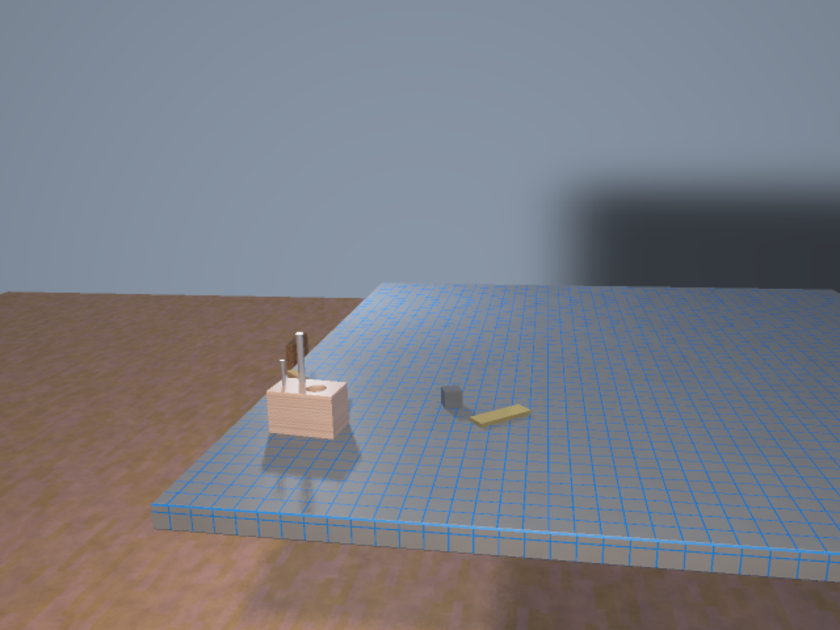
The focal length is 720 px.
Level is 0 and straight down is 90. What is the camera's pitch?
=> approx. 15 deg
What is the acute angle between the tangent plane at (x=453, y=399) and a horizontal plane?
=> approx. 89 deg
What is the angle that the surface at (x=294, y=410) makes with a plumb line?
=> approx. 0 deg
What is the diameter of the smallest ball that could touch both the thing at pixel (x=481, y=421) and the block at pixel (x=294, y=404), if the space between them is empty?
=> approx. 15cm
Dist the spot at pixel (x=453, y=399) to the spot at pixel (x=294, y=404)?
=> approx. 21cm
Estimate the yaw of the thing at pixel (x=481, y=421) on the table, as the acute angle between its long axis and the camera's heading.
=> approx. 60 deg
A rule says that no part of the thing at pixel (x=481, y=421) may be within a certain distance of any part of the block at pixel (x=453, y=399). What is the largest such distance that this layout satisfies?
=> approx. 4cm
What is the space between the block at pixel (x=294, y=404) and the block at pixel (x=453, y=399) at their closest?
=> approx. 13cm
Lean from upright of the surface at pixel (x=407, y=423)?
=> approx. 90 deg
